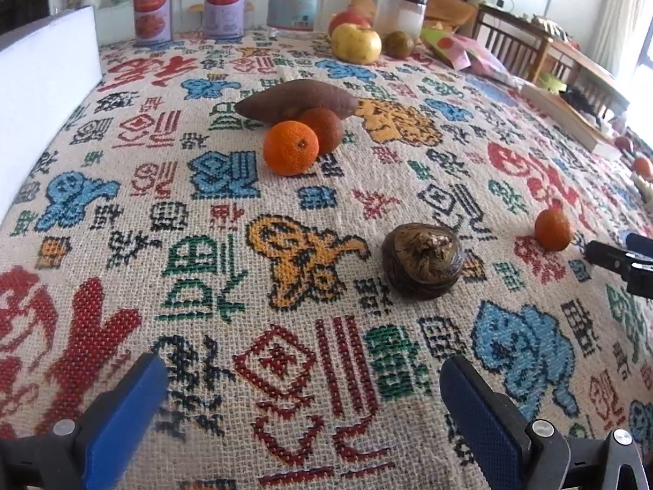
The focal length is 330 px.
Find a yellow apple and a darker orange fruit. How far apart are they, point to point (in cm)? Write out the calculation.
Yellow apple: pixel (354, 44), depth ≈ 35.3 cm
Darker orange fruit: pixel (289, 143), depth ≈ 17.9 cm
Offset across the image ≈ 22.3 cm
Depth offset = 35.3 − 17.9 = 17.4 cm
Distance = √(offset across the image² + depth offset²) = √(22.3² + 17.4²) = 28.3 cm
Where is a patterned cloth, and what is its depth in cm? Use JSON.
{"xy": [304, 465], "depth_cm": 10.0}
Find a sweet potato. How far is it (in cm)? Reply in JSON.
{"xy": [289, 99], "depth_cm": 21.2}
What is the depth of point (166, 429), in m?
0.102
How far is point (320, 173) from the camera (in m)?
0.204
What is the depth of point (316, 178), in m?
0.200
